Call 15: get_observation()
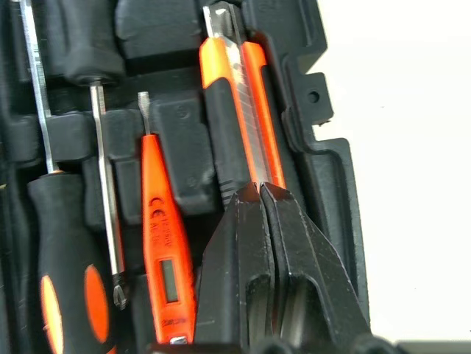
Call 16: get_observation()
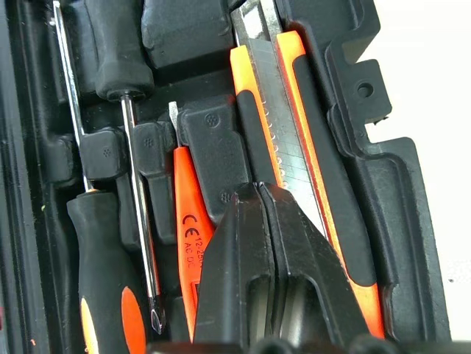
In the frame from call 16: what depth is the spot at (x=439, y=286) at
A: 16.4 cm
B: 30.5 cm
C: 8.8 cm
C
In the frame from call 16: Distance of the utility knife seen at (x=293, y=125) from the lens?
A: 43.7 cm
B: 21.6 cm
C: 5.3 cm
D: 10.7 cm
D
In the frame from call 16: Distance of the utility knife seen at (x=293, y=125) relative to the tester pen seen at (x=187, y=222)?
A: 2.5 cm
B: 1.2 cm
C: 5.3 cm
C
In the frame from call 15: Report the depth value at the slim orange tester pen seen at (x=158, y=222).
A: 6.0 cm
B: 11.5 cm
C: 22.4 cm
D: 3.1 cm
B
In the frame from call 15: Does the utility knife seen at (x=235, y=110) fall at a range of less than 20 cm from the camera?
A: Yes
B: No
A
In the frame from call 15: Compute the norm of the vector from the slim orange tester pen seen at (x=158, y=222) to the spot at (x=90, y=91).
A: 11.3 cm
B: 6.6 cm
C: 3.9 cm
B
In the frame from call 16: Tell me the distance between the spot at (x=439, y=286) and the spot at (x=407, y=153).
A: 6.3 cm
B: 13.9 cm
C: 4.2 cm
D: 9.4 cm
C
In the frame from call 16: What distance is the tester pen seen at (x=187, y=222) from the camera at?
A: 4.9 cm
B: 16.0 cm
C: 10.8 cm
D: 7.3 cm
C
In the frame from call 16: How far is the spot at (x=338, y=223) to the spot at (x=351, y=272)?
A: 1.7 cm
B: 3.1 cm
A
